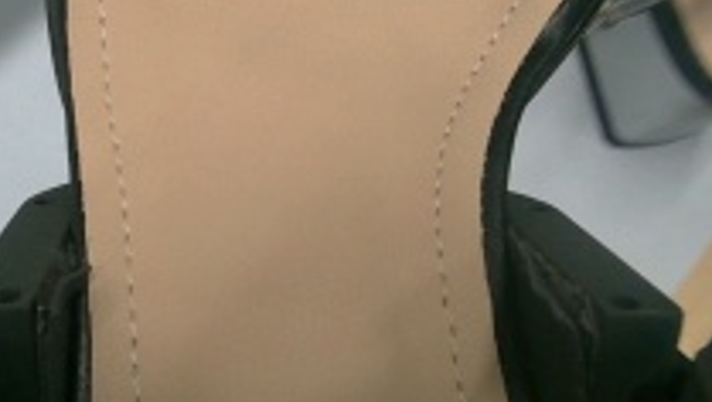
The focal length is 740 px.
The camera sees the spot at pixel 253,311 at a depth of 7.9 cm.
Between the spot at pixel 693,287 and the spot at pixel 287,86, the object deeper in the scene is the spot at pixel 693,287.
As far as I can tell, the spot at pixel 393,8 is 8.7 cm from the camera.
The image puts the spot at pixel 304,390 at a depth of 7.7 cm.
